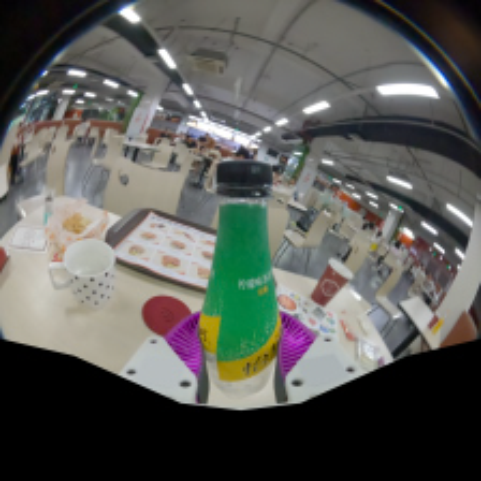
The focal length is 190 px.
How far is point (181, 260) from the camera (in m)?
0.42
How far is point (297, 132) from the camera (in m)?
5.31
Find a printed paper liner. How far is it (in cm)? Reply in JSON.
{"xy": [168, 245], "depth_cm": 45.1}
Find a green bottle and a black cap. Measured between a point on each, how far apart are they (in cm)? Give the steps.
Green bottle: pixel (243, 275), depth ≈ 9.0 cm
Black cap: pixel (243, 179), depth ≈ 8.3 cm
Difference across the image ≈ 4.5 cm
Depth difference = 9.0 − 8.3 = 0.7 cm
Total distance = √(difference across the image² + depth difference²) = √(4.5² + 0.7²) = 4.6 cm
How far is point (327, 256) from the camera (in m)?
3.67
